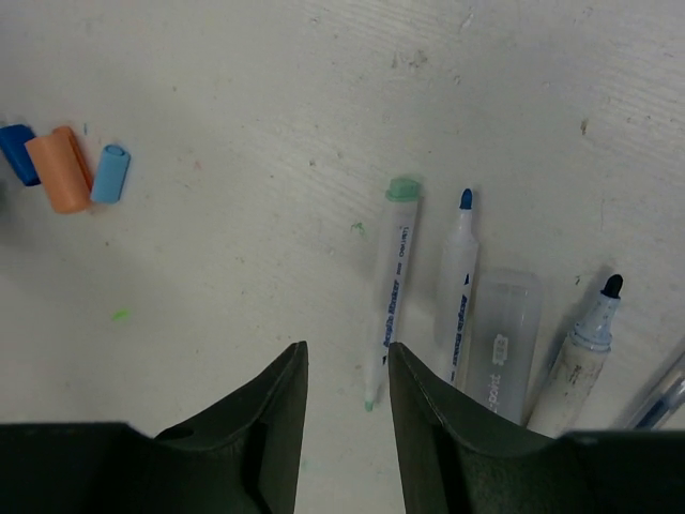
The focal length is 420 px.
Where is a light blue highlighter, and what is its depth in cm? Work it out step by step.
Pixel: (115, 160)
Opposite edges: (103, 203), (118, 146)
Apparent span = sqrt((118 - 103)^2 + (203 - 146)^2) = 59 px
Real span ≈ 3.2 cm
Distance from the camera = focal length * real span / apparent span = 420 * 3.2 / 59 = 22.8 cm
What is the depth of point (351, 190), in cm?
17.3
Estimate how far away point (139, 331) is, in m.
0.259
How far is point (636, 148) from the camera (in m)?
0.131
